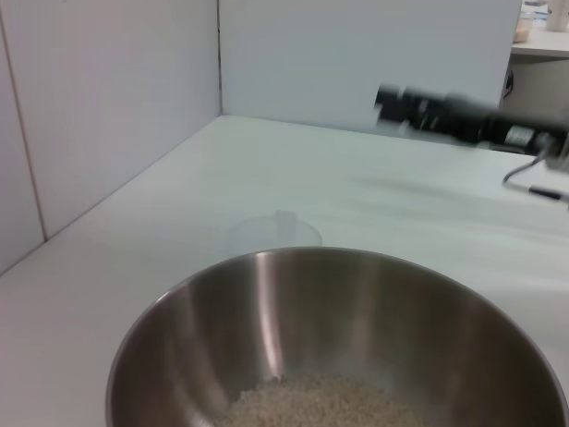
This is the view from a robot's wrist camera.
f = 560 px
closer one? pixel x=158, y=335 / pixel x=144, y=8 pixel x=158, y=335
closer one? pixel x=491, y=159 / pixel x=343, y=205 pixel x=343, y=205
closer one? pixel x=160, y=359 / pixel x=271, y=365 pixel x=160, y=359
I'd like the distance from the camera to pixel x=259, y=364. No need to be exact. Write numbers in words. fifteen inches
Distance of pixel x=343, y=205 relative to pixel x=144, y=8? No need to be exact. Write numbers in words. twelve inches
